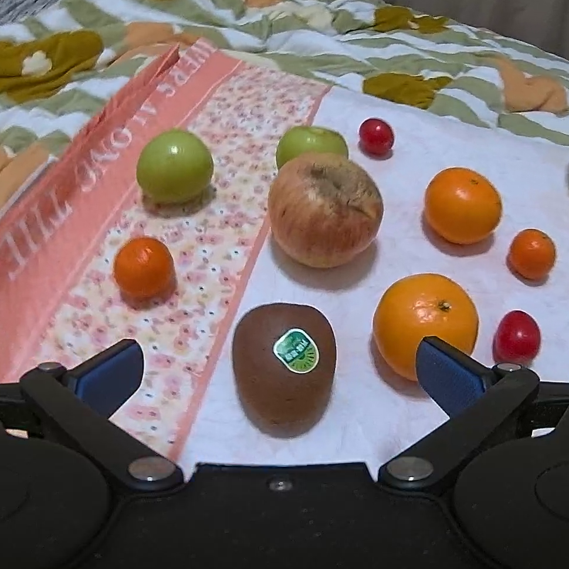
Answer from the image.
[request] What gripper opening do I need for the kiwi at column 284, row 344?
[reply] Around 4.9 cm across.
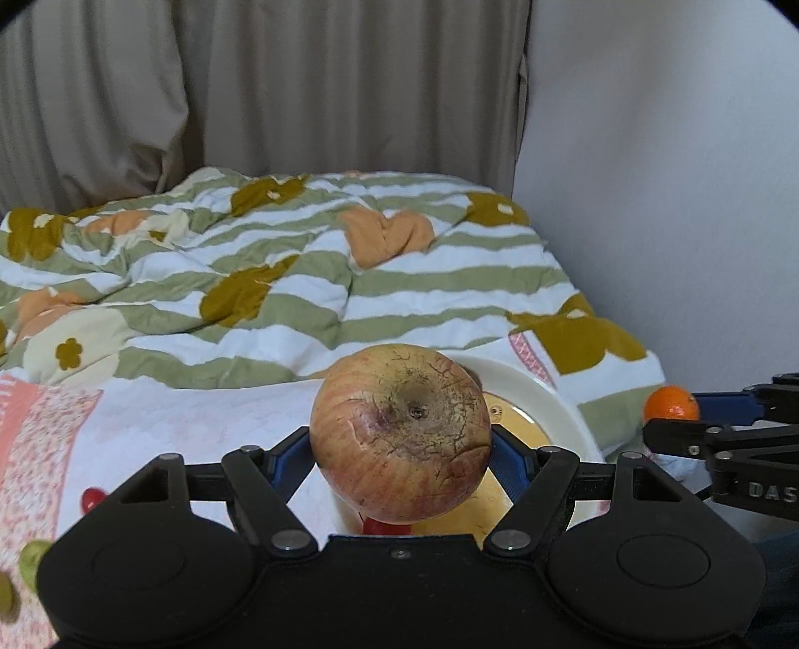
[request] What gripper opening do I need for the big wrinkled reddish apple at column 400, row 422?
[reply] Around 6.3 cm across.
